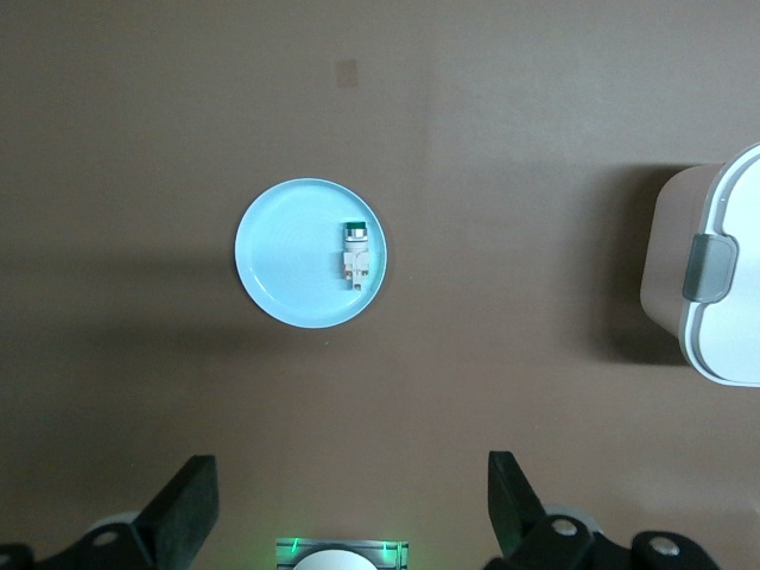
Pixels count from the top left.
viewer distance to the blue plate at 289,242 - 57.4 centimeters.
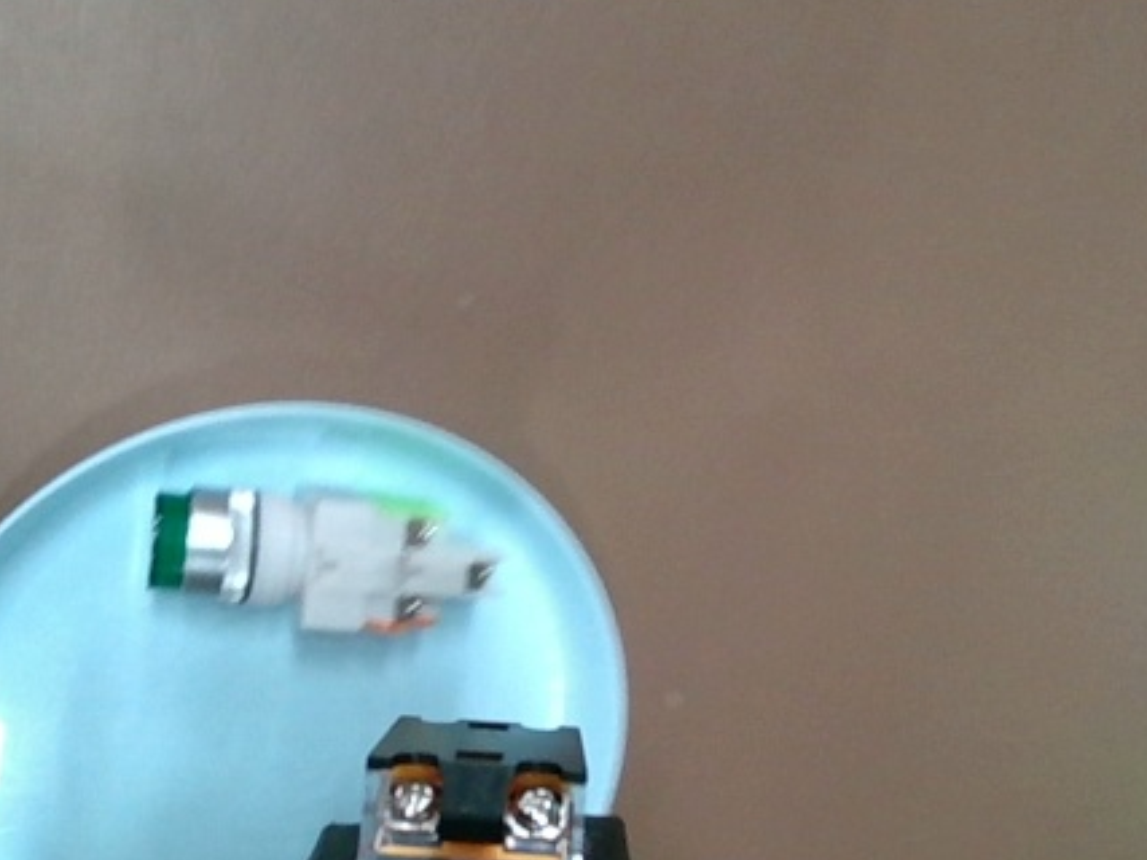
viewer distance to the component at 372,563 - 24.5 centimeters.
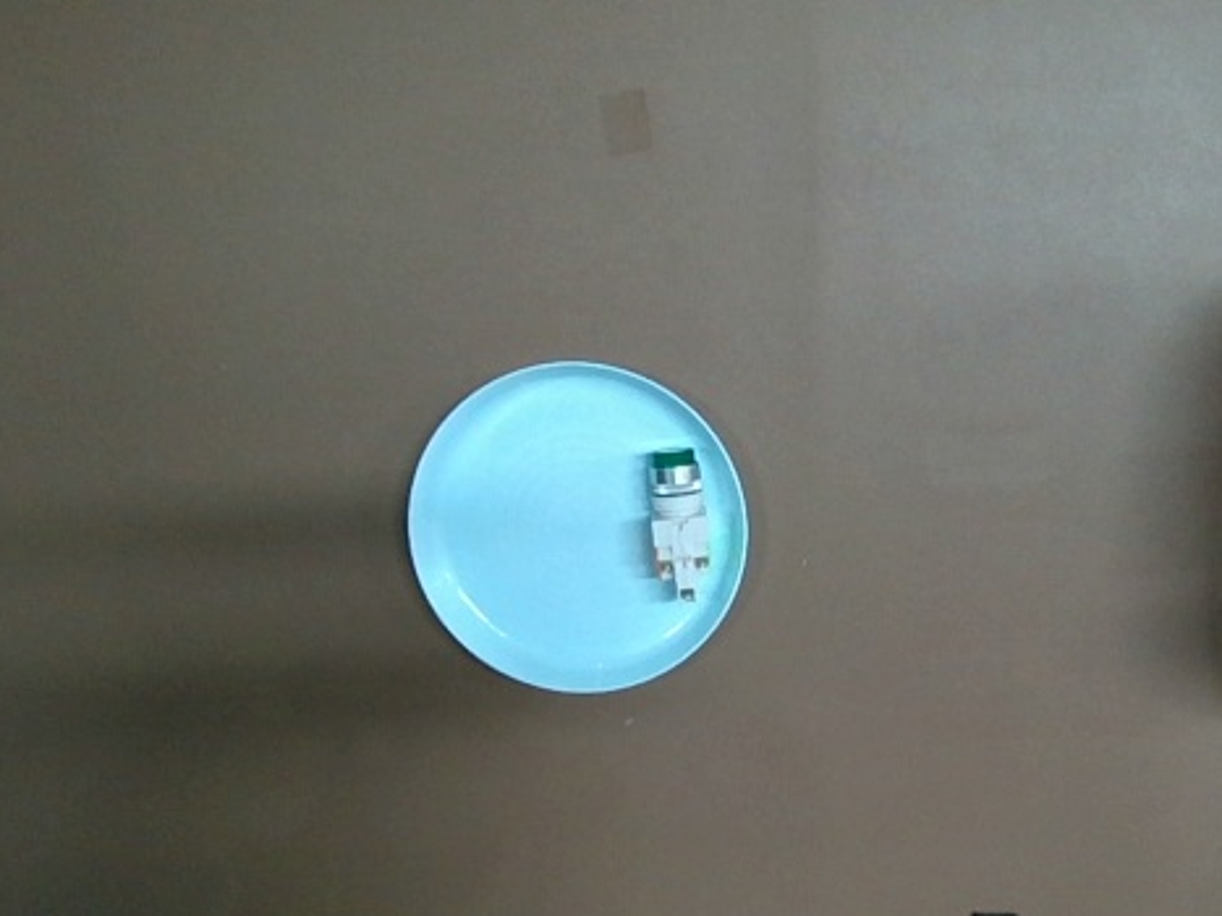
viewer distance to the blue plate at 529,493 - 56.5 centimeters.
